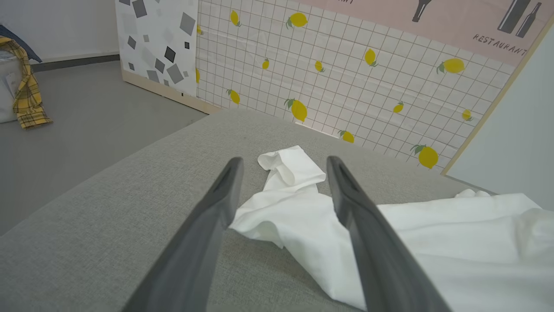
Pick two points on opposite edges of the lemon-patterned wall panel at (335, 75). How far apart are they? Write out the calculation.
True size ≈ 123.7 cm
Edges: (198, 35), (480, 119)
Size in pixels = sqrt((480 - 198)^2 + (119 - 35)^2) = 294 px
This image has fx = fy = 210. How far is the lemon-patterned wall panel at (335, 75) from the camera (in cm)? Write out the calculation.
Depth = focal length * true size / size in pixels = 210 * 123.7 / 294 = 88.4 cm
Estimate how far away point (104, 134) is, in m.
0.884
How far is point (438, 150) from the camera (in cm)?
86.1
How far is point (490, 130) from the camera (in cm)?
89.3
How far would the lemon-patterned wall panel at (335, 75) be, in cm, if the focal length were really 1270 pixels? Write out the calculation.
Depth = focal length * true size / size in pixels = 1270 * 123.7 / 294 = 534.4 cm
